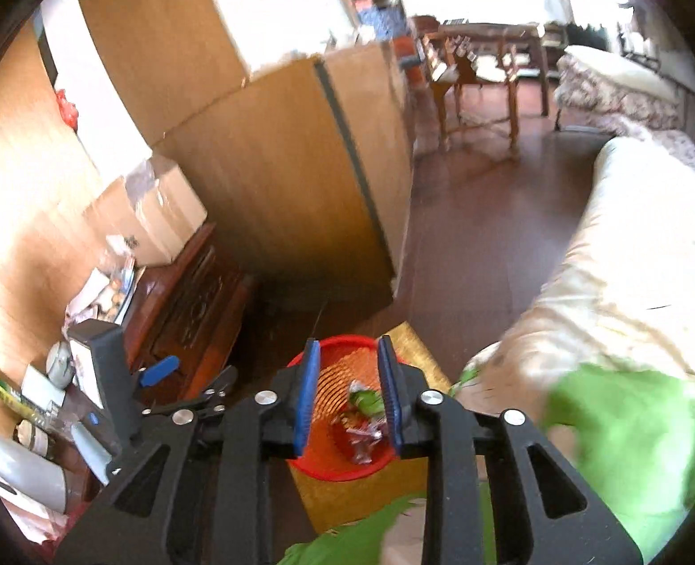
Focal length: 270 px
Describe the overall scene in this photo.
A gripper with two black jaws and blue inner pads is held over a red basket with a few items in it, in a room with a dark, glossy floor. On the left are wooden panels and a cluttered dark wooden cabinet, and on the right is a bed with pale and green bedding. A wooden table and chair stand in the background.
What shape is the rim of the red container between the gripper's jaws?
The rim is round.
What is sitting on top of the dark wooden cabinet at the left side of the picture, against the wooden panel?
A cardboard box
Can you tell how far the point seen at x=368, y=399 is from the camera in inches? Answer in JSON.
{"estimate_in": 17.0}
how far apart point x=273, y=230 and point x=155, y=153
(Unit: inches) Answer in JSON.
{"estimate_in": 16.9}
From point x=317, y=507, how far is the point seen at x=368, y=399 in inches? Answer in JSON.
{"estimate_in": 9.8}
